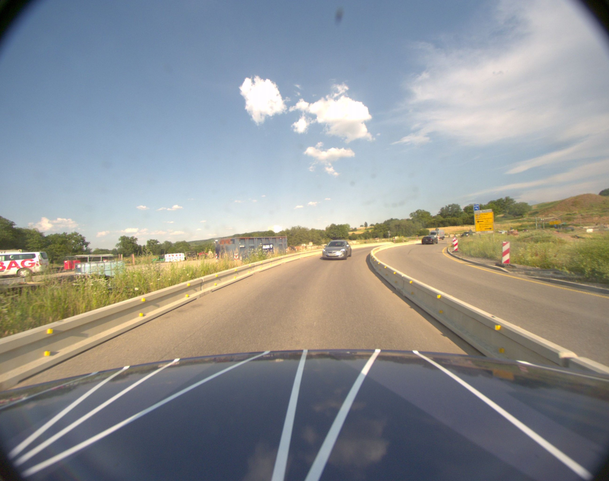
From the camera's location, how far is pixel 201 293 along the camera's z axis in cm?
599

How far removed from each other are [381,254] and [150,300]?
770 inches

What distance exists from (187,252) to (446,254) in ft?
103

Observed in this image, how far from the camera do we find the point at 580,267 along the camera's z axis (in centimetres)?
686

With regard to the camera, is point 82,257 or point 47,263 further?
point 82,257

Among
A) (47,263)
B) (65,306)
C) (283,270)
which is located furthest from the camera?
(47,263)

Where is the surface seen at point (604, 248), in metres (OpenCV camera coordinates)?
(9.27, 0.17, 6.63)

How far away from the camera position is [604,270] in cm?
658

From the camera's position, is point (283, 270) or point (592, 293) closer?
point (592, 293)

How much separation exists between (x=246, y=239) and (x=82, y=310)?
13.5 metres

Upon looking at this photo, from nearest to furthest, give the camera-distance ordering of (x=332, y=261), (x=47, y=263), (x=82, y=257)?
(x=332, y=261) < (x=47, y=263) < (x=82, y=257)

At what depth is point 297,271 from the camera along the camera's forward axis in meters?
11.1

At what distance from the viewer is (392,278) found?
690cm

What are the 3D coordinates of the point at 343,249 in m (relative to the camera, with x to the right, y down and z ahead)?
(2.87, 0.51, 16.24)

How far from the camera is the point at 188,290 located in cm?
532

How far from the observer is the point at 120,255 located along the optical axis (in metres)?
26.4

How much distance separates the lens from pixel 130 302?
181 inches

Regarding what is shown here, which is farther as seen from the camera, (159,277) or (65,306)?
(159,277)

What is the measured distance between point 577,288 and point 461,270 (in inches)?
167

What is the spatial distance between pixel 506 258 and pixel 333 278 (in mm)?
8272

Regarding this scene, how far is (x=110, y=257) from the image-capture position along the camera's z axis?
25602mm

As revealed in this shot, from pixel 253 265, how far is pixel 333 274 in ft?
12.4

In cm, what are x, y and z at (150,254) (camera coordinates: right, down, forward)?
(-2174, 170, 3003)
